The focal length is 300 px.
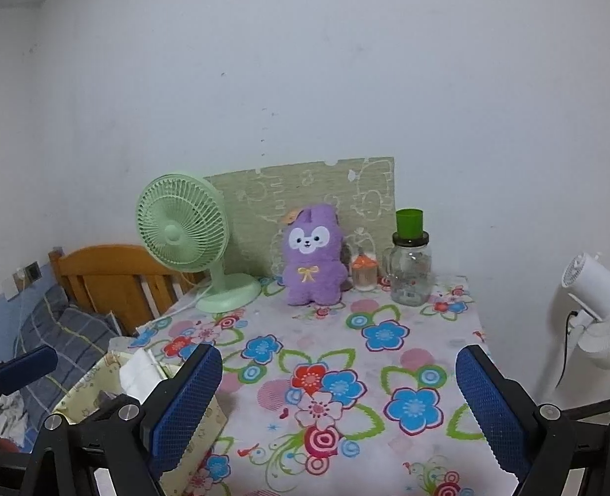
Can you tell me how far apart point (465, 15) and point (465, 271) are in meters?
0.614

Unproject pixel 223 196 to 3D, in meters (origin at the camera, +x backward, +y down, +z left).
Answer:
(-0.775, -0.134, 0.215)

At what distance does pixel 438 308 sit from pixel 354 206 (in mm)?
298

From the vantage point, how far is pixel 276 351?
514 millimetres

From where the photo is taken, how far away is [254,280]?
2.472 ft

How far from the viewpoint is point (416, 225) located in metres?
0.532

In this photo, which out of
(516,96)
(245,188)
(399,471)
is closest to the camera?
(399,471)

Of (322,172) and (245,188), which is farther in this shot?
(245,188)

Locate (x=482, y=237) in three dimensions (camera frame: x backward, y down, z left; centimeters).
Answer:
(-62.2, -2.9, -41.1)

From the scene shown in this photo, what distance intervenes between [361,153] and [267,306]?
39.7 cm

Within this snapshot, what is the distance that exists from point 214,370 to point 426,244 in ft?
1.662

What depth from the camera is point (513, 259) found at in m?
0.613

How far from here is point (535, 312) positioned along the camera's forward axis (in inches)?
25.00

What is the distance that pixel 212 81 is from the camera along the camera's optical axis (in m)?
0.667

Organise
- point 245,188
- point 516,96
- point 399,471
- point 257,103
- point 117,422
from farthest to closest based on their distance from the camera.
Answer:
point 245,188 > point 257,103 > point 516,96 > point 399,471 > point 117,422

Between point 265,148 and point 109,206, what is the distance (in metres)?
0.642

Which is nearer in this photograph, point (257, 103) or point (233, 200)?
point (257, 103)

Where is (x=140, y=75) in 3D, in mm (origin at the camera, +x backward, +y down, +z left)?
(-708, -516, 506)

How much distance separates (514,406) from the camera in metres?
0.062

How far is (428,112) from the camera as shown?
1.853 feet

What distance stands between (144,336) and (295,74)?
0.680 m

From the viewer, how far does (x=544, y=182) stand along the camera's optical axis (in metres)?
0.528

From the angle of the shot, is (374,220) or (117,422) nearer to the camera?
(117,422)
